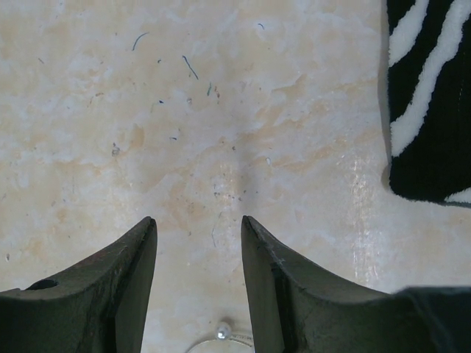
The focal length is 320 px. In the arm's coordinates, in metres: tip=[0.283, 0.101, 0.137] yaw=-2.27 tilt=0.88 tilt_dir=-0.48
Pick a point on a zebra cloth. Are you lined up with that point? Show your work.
Zebra cloth: at (452, 36)
Going straight down, the gripper lands at: (239, 200)
Offset right in the image: about 0.142 m
Offset up in the image: about 0.110 m
Image right, in the arm's axes = (cos(yaw), sin(yaw)) = (cos(-2.27), sin(-2.27)) = (-0.644, -0.765)
Image up, in the arm's axes = (-sin(yaw), cos(yaw)) = (0.765, -0.644)
Move = offset right * image right + offset up * image up = 0.142 * (-0.644, -0.765) + 0.110 * (0.765, -0.644) = (-0.007, -0.179) m
New position = tip + move = (0.283, 0.101) + (-0.007, -0.179) = (0.276, -0.078) m
Distance to move = sqrt((-0.007)^2 + (-0.179)^2) = 0.179 m
Lined up (within 0.02 m)? 0.179 >= 0.02, so no
